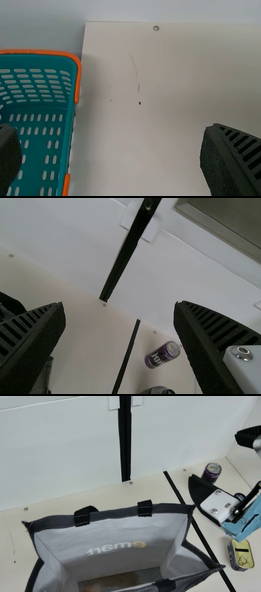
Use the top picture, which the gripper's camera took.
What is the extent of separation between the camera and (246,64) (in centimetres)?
55.7

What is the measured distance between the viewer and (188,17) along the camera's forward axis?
23.89 inches

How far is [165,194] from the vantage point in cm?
41.6

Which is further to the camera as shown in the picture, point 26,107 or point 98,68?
point 26,107

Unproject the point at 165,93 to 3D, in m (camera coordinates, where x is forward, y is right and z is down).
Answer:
(0.517, 0.072, -0.008)

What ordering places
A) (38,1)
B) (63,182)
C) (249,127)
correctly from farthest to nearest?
(38,1) > (249,127) > (63,182)

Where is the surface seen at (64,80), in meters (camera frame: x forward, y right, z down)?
(0.564, -0.148, -0.038)

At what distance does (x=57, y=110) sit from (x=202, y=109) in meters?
0.362

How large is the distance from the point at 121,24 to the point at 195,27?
0.178 metres

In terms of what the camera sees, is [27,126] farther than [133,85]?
Yes

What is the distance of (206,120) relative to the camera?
1.600ft

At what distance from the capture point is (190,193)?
418mm

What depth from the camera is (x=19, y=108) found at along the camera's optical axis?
641mm

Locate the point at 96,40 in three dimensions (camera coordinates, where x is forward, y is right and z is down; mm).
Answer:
(587, -80, -133)

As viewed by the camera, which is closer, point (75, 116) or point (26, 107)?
point (75, 116)

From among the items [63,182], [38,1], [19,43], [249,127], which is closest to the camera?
[63,182]

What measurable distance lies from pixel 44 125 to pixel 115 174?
0.280m

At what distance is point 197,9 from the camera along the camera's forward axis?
587 mm

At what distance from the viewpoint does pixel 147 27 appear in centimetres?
60.8

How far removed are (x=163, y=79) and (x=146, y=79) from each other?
3.7 centimetres

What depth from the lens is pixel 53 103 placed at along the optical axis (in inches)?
25.14

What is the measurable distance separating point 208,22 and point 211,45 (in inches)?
2.78

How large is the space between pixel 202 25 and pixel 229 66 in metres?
0.128
